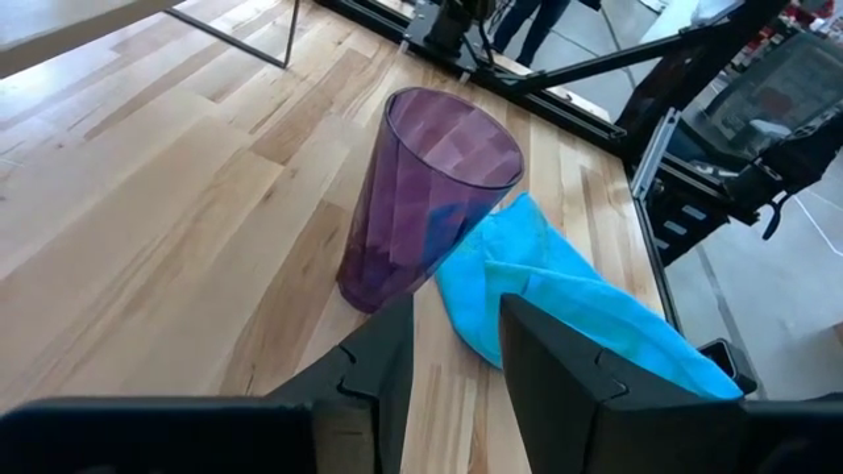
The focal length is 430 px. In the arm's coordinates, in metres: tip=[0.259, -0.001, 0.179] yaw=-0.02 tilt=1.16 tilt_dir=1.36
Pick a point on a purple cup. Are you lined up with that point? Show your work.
Purple cup: pixel (423, 198)
Spot straight below the gripper: below the image
Offset right in the image ≈ 0.015 m
Offset up in the image ≈ 0.121 m
Image right, in the arm's axes = (cos(yaw), sin(yaw)) = (cos(-0.02), sin(-0.02)) = (1.000, -0.020)
Image up, in the arm's axes = (-sin(yaw), cos(yaw)) = (0.020, 1.000)
Move = offset right * image right + offset up * image up = 0.015 * (1.000, -0.020) + 0.121 * (0.020, 1.000) = (0.017, 0.121) m
Target = tip + move = (0.259, -0.001) + (0.017, 0.121) = (0.276, 0.120) m
Length of the move = sqrt(0.017^2 + 0.121^2) = 0.122 m
Lined up (within 0.02 m)? 0.122 >= 0.02, so no
